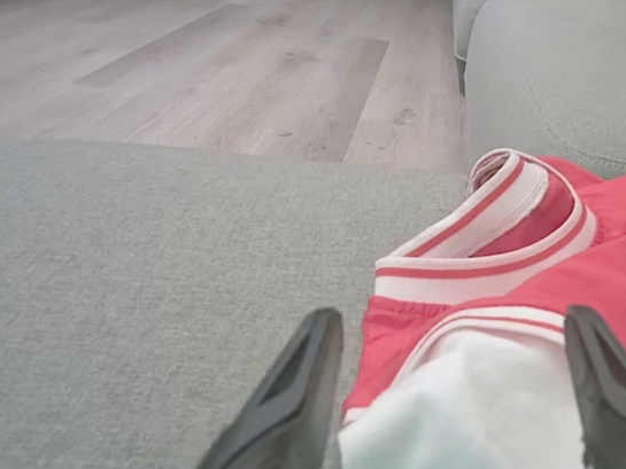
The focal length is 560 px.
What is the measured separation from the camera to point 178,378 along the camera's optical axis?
196 millimetres

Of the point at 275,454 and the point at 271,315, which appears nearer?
the point at 275,454

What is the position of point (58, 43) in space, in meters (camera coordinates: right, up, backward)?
(-0.735, 0.564, -1.913)

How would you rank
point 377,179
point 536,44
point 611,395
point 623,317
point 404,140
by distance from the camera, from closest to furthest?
point 611,395
point 623,317
point 377,179
point 536,44
point 404,140

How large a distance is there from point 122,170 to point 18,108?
1240mm

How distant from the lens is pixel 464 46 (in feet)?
5.483

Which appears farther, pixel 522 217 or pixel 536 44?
pixel 536 44

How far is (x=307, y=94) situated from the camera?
1.625 m

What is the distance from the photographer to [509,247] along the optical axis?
21.9cm

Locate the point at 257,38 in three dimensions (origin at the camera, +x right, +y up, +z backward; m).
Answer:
(-0.177, 0.679, -2.106)

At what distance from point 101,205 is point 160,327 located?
0.115m

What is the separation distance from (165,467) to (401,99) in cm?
156.6

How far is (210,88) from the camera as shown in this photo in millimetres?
1625

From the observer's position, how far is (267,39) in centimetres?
211.6

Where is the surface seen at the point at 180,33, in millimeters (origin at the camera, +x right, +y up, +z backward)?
(-427, 675, -2102)

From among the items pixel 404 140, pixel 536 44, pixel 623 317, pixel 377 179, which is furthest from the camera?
pixel 404 140

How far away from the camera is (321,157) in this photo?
1.264 metres

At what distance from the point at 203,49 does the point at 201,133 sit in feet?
2.296

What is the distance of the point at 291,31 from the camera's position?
223.3 centimetres

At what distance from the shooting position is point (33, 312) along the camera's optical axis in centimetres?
23.3

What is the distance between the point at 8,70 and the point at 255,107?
65.6 cm

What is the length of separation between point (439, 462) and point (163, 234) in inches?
7.56

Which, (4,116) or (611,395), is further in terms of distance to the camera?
(4,116)
